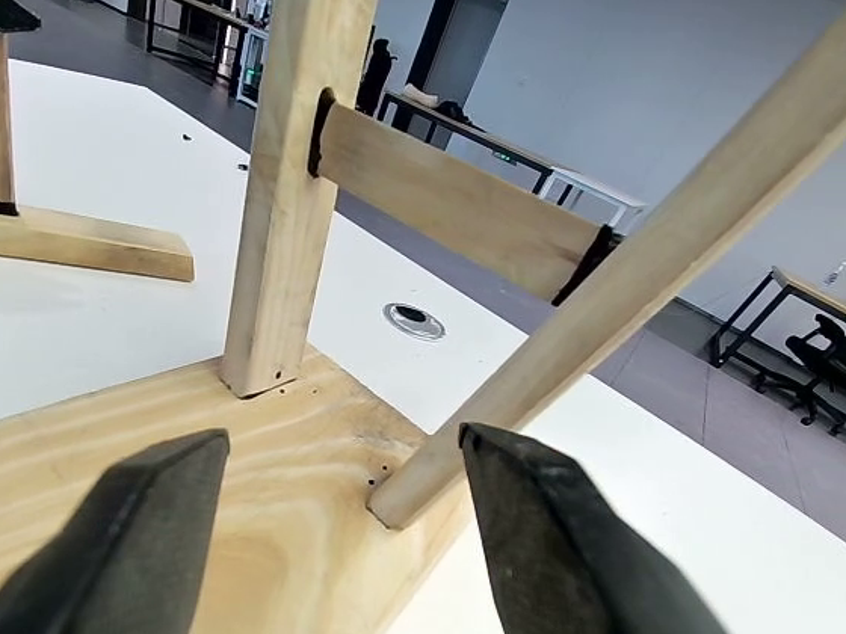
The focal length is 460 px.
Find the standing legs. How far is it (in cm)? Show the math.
Location: (286, 186)
Opposite edges: (249, 182), (335, 196)
Span in the image = sqrt((335 - 249)^2 + (196 - 182)^2) = 87 px
Actual span: about 3.4 cm
Distance from the camera = focal length * actual span / span in the image = 460 * 3.4 / 87 = 18.0 cm
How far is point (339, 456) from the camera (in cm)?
20.2
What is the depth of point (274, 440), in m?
0.20
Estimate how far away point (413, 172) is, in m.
0.15
